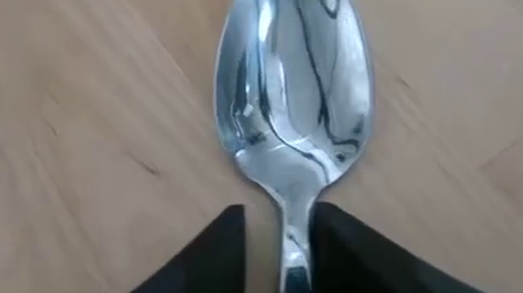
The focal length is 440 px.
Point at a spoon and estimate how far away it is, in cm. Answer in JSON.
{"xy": [292, 60], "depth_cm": 10.3}
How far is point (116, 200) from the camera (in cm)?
11.0
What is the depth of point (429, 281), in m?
0.066
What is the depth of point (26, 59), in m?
0.127
